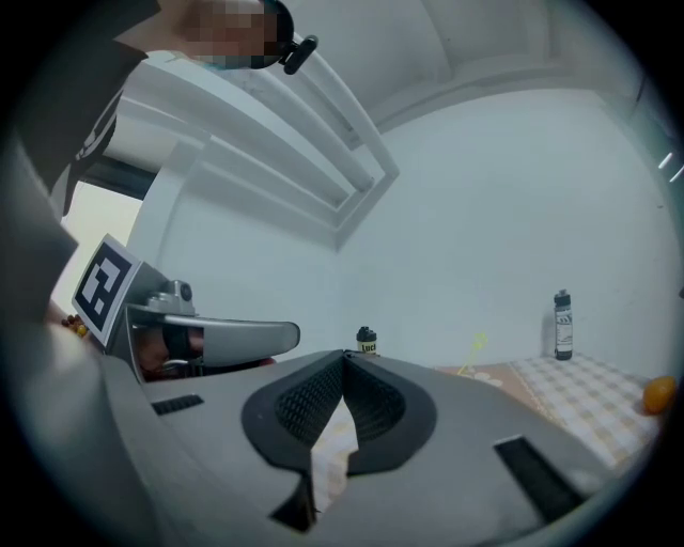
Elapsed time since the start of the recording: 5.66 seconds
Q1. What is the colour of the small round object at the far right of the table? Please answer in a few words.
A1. Orange

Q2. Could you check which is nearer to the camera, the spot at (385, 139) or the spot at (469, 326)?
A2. The spot at (469, 326).

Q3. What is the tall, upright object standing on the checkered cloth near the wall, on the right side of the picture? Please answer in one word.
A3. Bottle

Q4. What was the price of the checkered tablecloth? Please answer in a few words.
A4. The photo cannot show that.

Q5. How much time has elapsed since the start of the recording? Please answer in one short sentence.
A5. The elapsed time is 5.66 seconds.

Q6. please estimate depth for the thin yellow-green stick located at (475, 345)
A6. About 551 mm.

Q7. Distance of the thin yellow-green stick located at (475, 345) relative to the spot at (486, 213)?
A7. About 619 mm.

